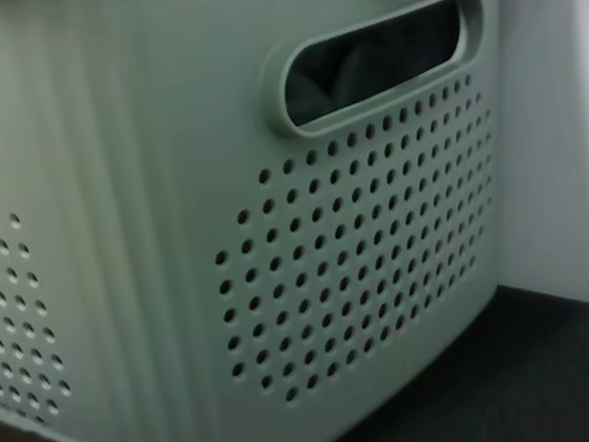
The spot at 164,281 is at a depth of 25.4 centimeters.
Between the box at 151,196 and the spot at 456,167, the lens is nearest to the box at 151,196.
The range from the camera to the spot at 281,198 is 27.3 centimeters.
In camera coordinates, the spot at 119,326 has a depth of 26.0 centimeters.
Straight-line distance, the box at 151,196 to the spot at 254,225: 3.9 centimeters.
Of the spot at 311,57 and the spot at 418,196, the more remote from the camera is the spot at 418,196.
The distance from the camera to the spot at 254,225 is 26.8 centimeters.
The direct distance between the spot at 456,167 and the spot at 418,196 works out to 3.1 centimeters.
